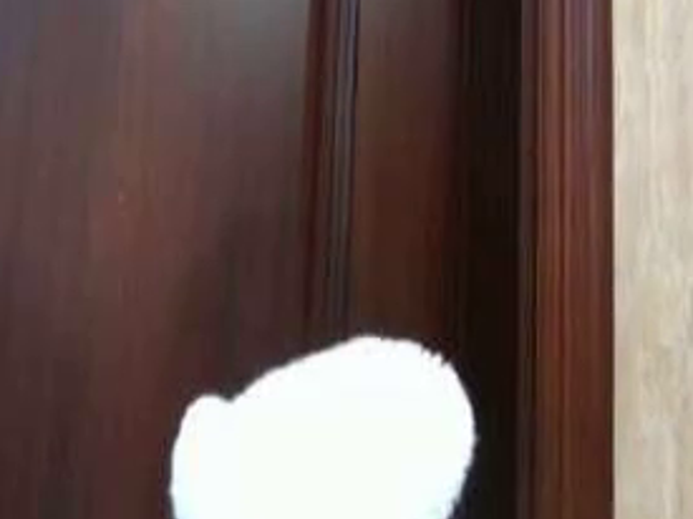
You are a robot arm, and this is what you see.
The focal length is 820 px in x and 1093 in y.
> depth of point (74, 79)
Point (74, 79) sits about 67.9 cm away.
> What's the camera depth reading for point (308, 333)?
71.6 cm or so.
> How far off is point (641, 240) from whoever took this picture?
Approximately 73.1 cm.
